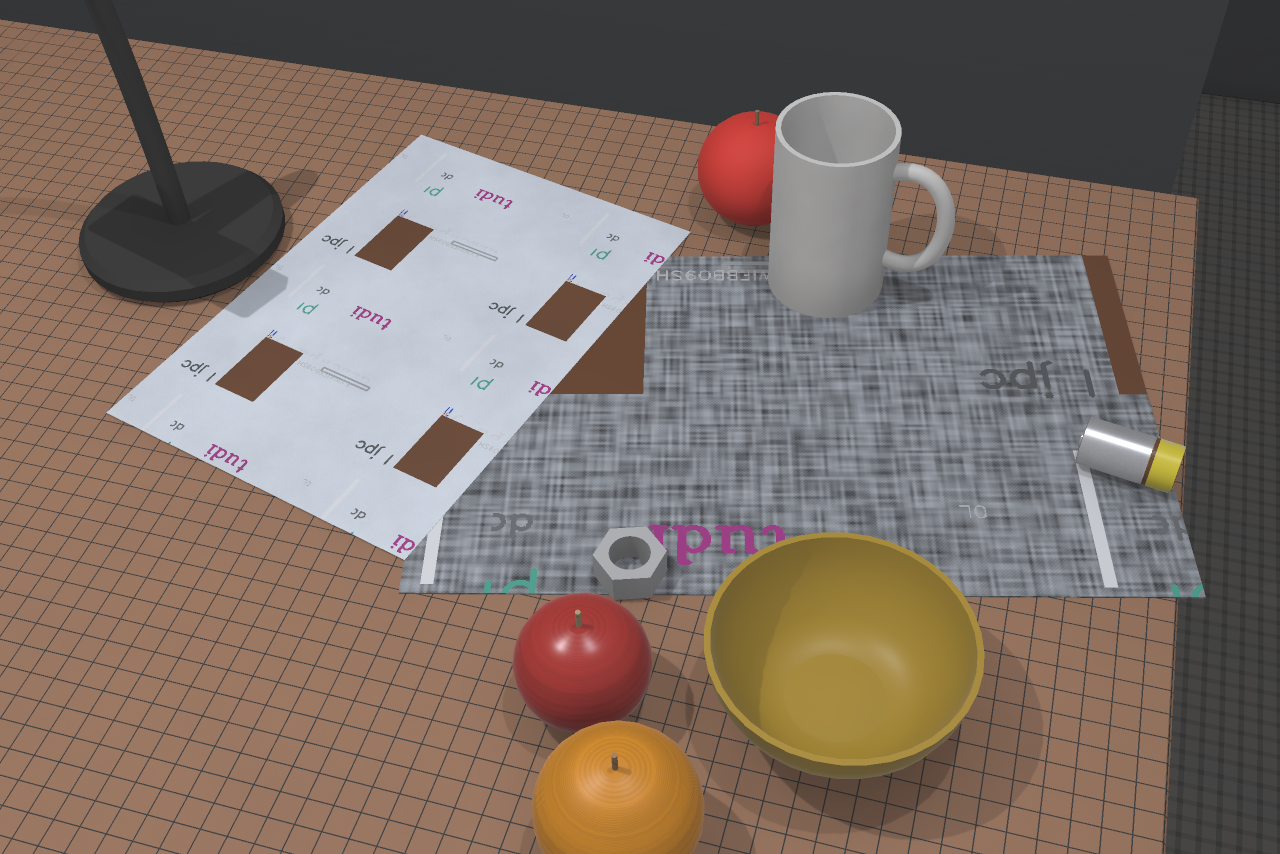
pixel (791,560) camera depth ... 27.5 in
distant one of the bowl seen at (843,654), pixel (598,186) ... Pixel (598,186)
depth to the mug seen at (842,204) ... 31.7 in
which farther the nut seen at (630,547) or pixel (1216,535) ... Pixel (1216,535)
the battery seen at (1130,454) distance from viewpoint ... 29.9 in
pixel (1241,423) range from camera ... 80.5 in
pixel (328,402) z distance from camera ... 32.7 in
